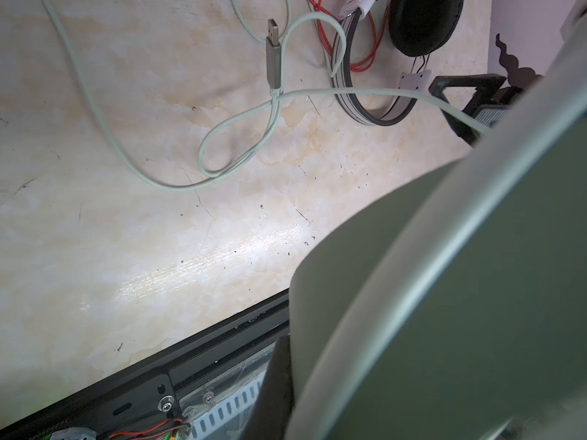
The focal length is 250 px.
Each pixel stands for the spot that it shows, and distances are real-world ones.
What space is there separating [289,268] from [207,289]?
0.112 m

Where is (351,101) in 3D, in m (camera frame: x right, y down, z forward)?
(0.077, -0.148, 0.320)

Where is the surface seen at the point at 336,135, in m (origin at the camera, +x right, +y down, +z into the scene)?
(0.062, -0.116, 0.352)

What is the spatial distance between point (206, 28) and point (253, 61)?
0.054m

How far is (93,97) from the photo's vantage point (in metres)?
0.205

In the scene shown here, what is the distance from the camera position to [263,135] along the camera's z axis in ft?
0.961

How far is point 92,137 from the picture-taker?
21.0cm

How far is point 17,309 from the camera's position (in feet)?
0.680

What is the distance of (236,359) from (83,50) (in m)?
0.340

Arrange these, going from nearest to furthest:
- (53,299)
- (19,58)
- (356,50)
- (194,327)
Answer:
(19,58), (53,299), (194,327), (356,50)

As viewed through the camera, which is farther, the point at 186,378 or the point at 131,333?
the point at 186,378

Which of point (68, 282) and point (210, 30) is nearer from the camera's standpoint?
point (68, 282)

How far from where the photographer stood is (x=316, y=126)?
1.087 ft

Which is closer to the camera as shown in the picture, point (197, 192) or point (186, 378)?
point (197, 192)

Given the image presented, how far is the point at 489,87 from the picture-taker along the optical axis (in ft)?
0.862

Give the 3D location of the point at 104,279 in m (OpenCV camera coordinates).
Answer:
(-0.178, 0.052, 0.235)

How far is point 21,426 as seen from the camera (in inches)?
8.77

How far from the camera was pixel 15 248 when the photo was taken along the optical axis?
199mm

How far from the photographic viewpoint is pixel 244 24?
0.256m

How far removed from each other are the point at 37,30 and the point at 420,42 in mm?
420

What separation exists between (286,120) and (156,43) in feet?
0.490

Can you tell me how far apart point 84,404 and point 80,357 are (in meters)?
0.044

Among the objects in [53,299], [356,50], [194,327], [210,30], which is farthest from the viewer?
[356,50]
